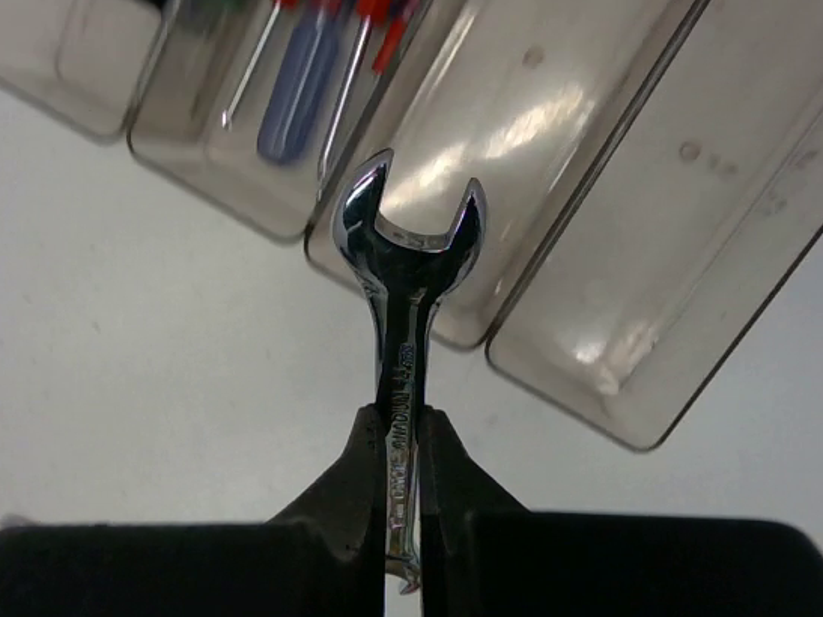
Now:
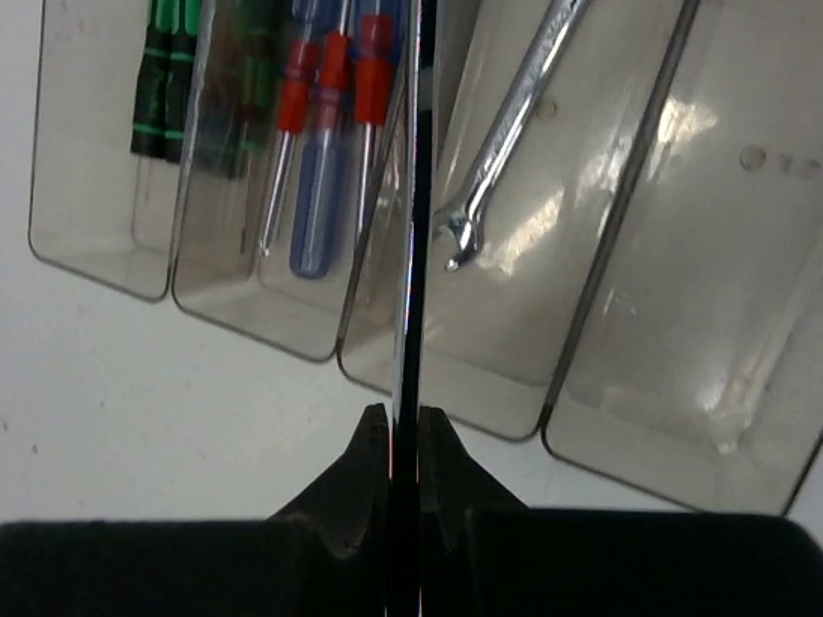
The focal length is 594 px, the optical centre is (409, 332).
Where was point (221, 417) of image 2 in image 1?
[130, 287]
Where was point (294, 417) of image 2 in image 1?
[215, 300]
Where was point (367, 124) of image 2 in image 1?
[367, 18]
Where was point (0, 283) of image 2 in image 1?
out of view
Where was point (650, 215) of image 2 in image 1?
[600, 179]
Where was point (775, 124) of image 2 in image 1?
[714, 127]
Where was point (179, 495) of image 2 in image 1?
[60, 363]
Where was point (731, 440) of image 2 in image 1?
[615, 383]
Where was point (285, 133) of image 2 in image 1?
[276, 1]
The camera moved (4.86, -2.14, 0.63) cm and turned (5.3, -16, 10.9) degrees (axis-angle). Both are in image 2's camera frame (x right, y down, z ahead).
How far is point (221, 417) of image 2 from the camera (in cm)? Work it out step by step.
Match in image 1: (130, 287)
Lens distortion: small
Corrected for the turn = (130, 287) rotated by (-5.3, 16, -10.9) degrees = (314, 378)
Shift in x = 314 − 221 = 93 px
Pixels from centre = 314 − 409 = -95 px
Depth = (focal length × move right − pixels from centre × move ahead) / shift = (594 × 4.86 − (-95) × 0.63) / 93 = (2886.84 − (-59.85)) / 93 = 2946.69 / 93 = 31.7 cm
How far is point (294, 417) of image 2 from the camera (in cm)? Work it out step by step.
Match in image 1: (215, 300)
Lens distortion: small
Corrected for the turn = (215, 300) rotated by (-5.3, 16, -10.9) degrees = (389, 375)
Shift in x = 389 − 294 = 95 px
Pixels from centre = 389 − 409 = -20 px
Depth = (focal length × move right − pixels from centre × move ahead) / shift = (594 × 4.86 − (-20) × 0.63) / 95 = (2886.84 − (-12.6)) / 95 = 2899.44 / 95 = 30.5 cm
